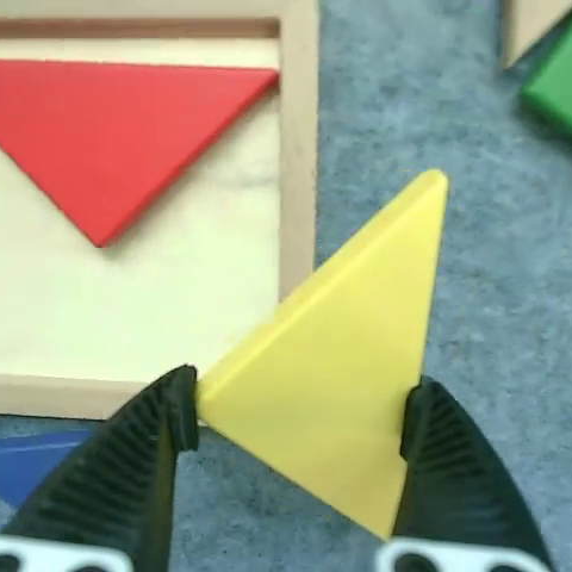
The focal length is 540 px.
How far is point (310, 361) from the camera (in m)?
0.11
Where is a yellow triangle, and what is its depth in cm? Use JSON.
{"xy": [309, 393], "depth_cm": 11.1}
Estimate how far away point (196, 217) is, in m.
0.15
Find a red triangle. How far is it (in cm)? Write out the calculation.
Position in the image: (103, 134)
Edge pixels: (92, 241), (99, 63)
Apparent span = √((99 − 92)² + (241 − 63)²) = 178 px
Physical span ≈ 4.5 cm
Depth = focal length × physical span ÷ apparent span = 540 × 4.5 ÷ 178 = 13.7 cm
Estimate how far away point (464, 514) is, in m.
0.08
